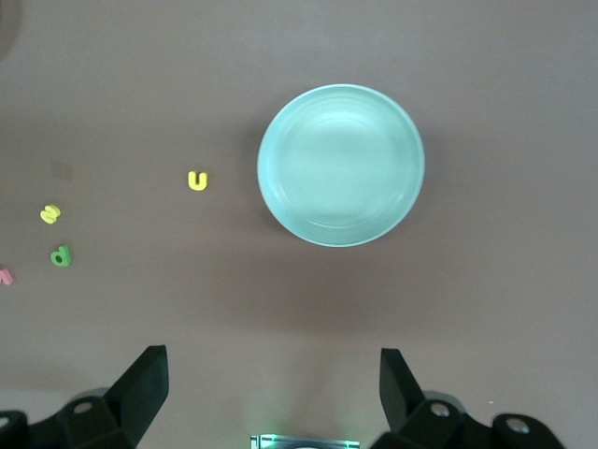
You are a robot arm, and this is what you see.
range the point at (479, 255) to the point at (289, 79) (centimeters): 34.2
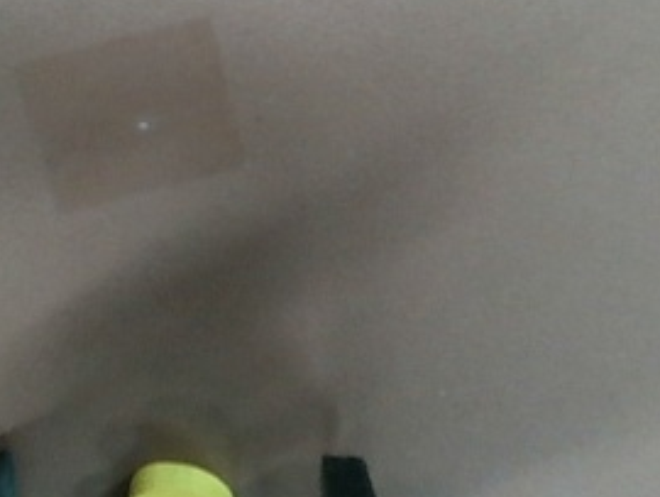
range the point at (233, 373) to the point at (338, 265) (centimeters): 2.5
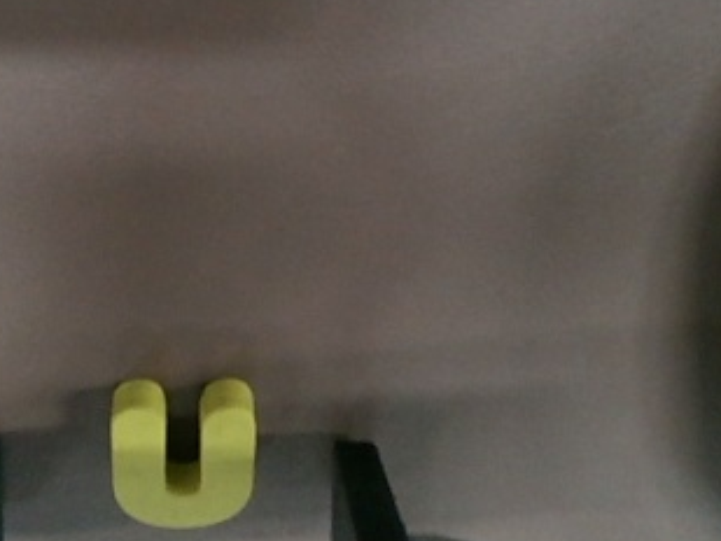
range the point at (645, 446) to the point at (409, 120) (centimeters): 7.5
